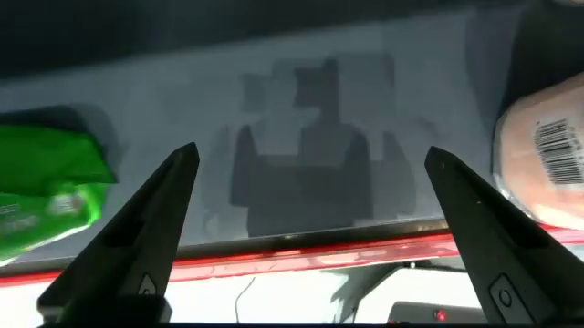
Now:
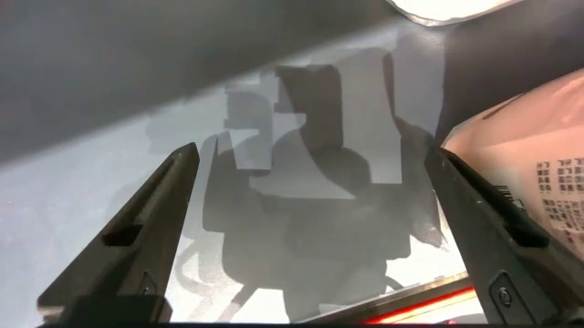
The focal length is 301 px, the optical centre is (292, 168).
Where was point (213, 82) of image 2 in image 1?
[364, 15]
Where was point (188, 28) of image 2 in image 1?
out of view
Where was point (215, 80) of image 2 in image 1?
[367, 14]
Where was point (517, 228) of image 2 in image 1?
on the gripper
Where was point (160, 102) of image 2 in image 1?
[315, 23]
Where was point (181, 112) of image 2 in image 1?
[332, 35]
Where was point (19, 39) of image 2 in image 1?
out of view
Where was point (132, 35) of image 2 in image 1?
out of view
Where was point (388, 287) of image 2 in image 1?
hidden
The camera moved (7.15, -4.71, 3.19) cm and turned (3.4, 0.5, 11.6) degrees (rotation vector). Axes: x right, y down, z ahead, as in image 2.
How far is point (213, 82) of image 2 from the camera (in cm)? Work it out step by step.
Same point in image 1: (364, 15)
Lens distortion: small
With the camera's turn undone = (364, 15) rotated by (-3.4, -0.5, -11.6) degrees = (330, 26)
Disparity in x = 330 - 213 = 117 px
Pixels from centre = 330 - 292 = 38 px
Depth = (focal length · move right - pixels from centre · move ahead) / disparity = (301 · 7.15 - 38 · 3.19) / 117 = (2152.15 - 121.22) / 117 = 2030.93 / 117 = 17.4 cm
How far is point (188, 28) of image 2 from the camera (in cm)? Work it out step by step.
Same point in image 1: out of view, so can't triangulate
Depth by eye ≈ 17.9 cm
